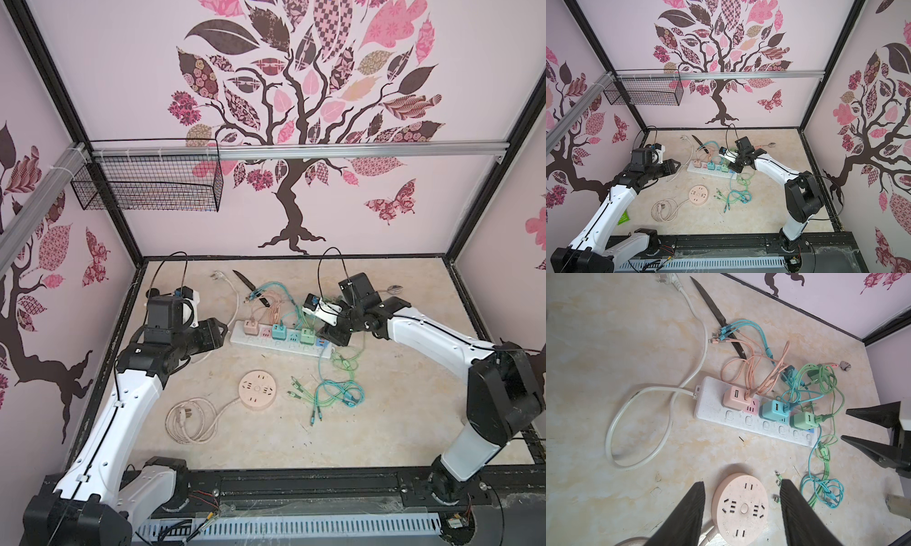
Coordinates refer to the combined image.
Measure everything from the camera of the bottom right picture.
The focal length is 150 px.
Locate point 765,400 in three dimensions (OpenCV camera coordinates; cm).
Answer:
(8.3, -2.0, 33.1)

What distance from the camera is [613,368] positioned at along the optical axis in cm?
26.3

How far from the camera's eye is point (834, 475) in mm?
409

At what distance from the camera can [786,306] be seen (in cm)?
47.9

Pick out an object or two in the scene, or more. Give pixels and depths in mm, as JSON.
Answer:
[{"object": "white power strip", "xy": [709, 405], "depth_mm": 280}, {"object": "knife", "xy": [718, 317], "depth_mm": 357}, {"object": "round peach socket hub", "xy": [740, 506], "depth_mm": 266}]

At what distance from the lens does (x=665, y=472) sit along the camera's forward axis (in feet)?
0.86

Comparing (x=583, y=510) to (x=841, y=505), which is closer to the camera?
(x=583, y=510)

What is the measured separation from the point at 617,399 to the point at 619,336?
106 mm

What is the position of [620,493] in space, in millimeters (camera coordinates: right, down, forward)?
(-152, 112, 236)

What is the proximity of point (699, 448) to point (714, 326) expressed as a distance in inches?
10.10

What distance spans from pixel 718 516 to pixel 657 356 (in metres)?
0.28

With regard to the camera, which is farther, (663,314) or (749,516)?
(663,314)

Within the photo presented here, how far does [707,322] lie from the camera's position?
0.35m

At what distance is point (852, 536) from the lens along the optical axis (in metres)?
0.39

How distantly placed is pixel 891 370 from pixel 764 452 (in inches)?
29.99

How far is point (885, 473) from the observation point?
1.660ft

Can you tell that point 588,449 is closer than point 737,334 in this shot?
Yes

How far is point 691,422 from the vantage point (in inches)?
11.48
